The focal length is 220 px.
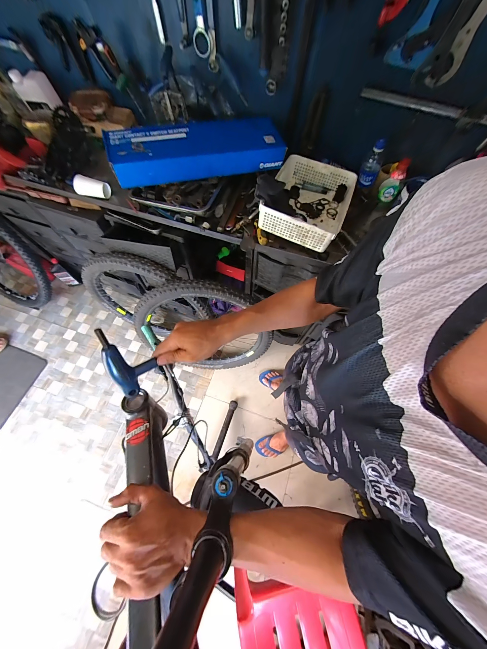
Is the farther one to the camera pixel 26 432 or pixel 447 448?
pixel 26 432

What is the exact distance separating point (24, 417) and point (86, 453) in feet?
1.462

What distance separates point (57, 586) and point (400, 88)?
2333 millimetres

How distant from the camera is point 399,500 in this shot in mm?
215

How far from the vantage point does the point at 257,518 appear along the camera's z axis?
32.4 centimetres

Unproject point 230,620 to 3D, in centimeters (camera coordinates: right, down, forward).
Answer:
(-6.5, 145.2, 109.9)

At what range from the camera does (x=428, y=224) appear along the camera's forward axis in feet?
0.685

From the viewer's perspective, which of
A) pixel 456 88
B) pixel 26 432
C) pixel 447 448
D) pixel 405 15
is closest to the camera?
pixel 447 448

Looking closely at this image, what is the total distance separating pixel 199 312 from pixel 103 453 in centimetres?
97.4

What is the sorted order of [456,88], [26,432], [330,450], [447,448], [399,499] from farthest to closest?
[26,432] → [456,88] → [330,450] → [399,499] → [447,448]

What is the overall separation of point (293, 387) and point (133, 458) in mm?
358

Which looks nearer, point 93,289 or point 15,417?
point 93,289

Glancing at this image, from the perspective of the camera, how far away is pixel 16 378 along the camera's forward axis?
140.4cm

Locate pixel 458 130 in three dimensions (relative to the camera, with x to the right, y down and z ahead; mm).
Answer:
(579, -521, 603)

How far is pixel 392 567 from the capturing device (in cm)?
22.9

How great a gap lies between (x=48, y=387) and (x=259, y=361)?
1.295 meters

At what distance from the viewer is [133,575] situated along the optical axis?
277 mm

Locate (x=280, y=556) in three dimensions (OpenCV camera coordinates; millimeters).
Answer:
(49, 303, 293)

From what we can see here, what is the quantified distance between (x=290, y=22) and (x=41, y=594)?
235.1 cm

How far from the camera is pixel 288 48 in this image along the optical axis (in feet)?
2.032

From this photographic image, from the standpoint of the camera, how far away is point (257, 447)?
1.244 m

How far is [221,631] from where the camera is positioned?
1055mm

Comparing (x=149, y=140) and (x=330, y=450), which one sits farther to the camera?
(x=149, y=140)
